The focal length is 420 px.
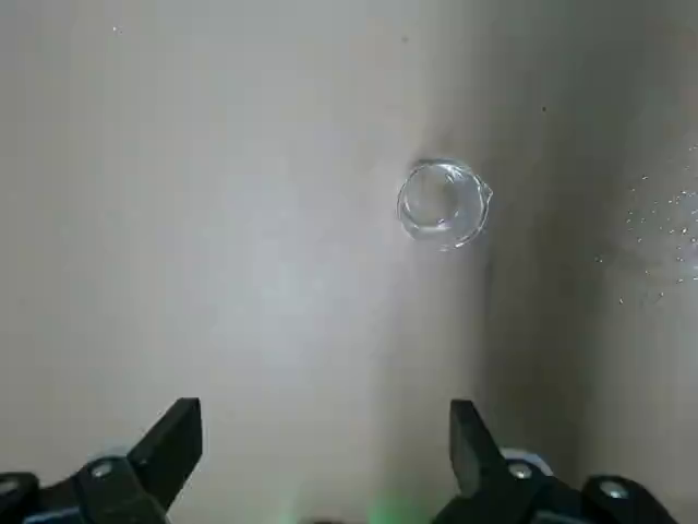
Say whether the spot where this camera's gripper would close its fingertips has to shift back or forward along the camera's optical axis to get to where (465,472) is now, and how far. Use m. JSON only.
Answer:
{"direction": "back", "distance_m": 0.034}

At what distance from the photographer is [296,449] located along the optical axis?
0.66 metres

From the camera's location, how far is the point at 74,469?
0.70 m

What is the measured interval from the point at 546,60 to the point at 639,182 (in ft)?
0.64

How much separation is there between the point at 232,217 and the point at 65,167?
0.24m

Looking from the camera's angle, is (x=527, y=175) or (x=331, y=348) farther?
(x=331, y=348)

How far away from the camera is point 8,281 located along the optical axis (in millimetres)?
624

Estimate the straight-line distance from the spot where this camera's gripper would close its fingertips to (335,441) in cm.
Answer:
54.3

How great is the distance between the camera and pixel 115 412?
0.67m

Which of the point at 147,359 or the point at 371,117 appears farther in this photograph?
the point at 147,359

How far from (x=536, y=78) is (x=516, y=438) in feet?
1.64

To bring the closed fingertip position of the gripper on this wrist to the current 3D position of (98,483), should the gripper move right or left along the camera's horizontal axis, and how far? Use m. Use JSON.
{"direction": "left", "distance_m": 0.047}

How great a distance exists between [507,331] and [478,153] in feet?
0.81

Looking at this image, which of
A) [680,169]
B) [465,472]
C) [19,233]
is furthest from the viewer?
[19,233]

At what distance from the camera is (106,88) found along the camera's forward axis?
546 millimetres

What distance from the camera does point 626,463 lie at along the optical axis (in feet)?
2.06

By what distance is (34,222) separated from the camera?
0.60 m

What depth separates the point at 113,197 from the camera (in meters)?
0.58

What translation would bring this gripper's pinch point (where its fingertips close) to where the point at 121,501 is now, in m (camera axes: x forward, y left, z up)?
(-0.074, 0.036, 0.005)

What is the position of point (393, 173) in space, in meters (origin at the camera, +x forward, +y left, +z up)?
(0.546, -0.054, 0.122)

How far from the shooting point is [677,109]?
19.92 inches

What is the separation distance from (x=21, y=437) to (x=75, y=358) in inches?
7.27

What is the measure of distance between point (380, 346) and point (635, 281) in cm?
35.4

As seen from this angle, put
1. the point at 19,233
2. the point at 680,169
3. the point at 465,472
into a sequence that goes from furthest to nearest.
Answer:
the point at 19,233
the point at 680,169
the point at 465,472

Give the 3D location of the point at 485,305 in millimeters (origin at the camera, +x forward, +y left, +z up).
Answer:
(581, -185, -51)

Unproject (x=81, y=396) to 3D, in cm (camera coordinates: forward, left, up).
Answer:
(66.4, 42.7, -20.4)

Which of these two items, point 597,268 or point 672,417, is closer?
point 597,268
